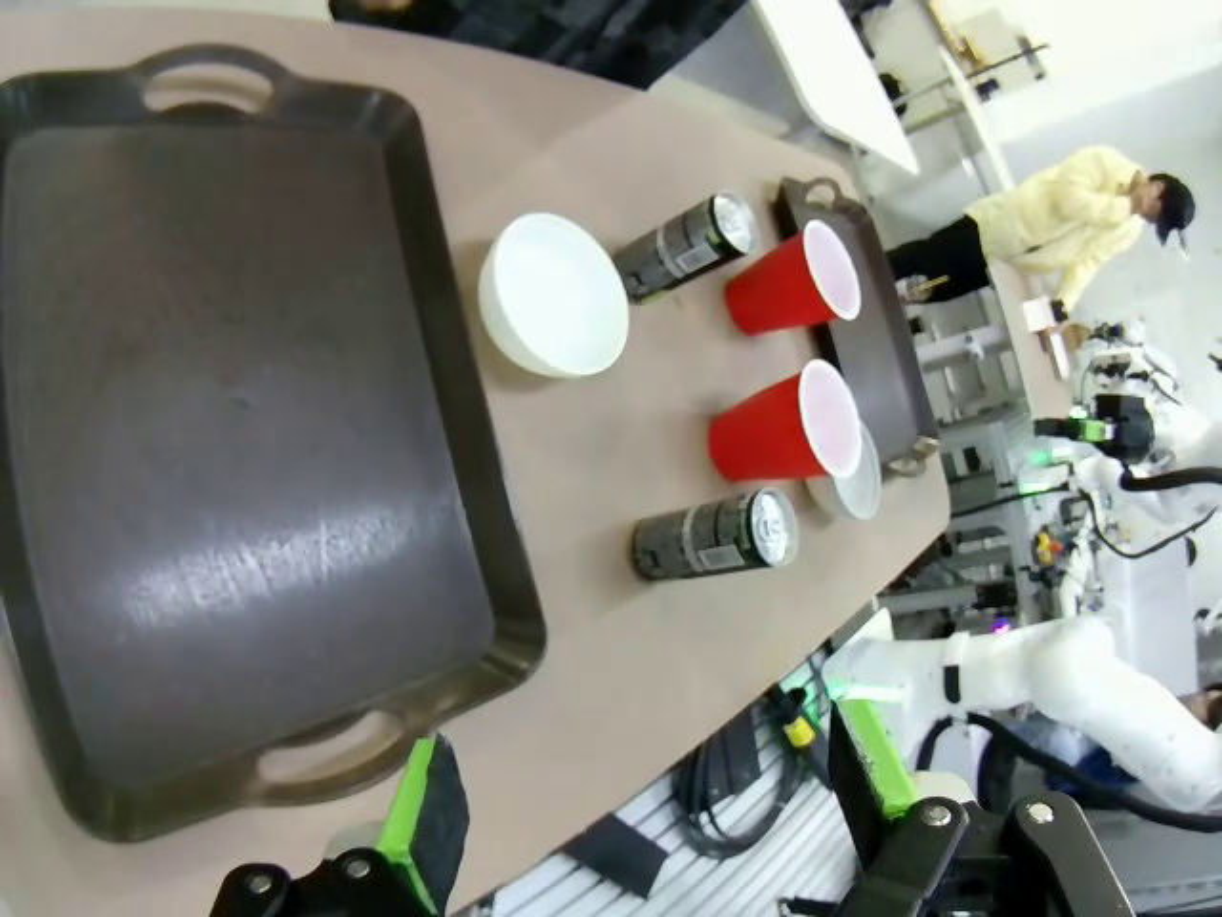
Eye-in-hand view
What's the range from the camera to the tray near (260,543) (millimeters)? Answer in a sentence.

Relative to the camera, the tray near (260,543) sits at a depth of 318 mm.

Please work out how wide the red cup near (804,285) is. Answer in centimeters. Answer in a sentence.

The width across the red cup near (804,285) works out to 8.1 cm.

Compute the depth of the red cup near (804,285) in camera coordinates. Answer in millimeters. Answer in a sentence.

In this image, the depth of the red cup near (804,285) is roughly 595 mm.

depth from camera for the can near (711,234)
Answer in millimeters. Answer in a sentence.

Along the camera's viewing axis, the can near (711,234) is 479 mm out.

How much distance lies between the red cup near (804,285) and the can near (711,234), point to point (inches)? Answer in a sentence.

The distance of the red cup near (804,285) from the can near (711,234) is about 6.1 in.

